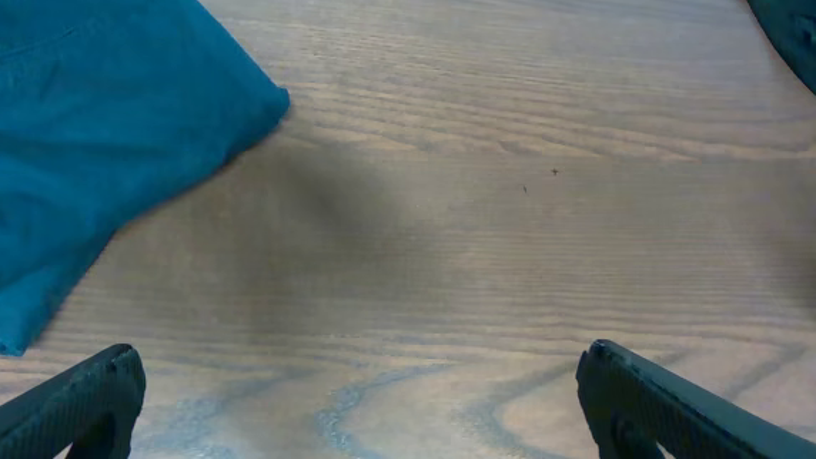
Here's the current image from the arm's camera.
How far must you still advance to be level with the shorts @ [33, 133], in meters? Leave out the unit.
0.218
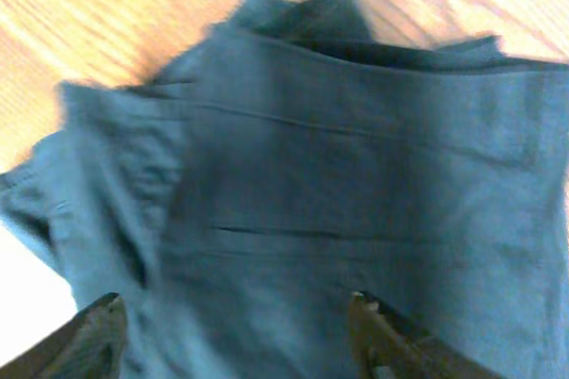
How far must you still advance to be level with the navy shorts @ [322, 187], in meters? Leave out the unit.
0.130
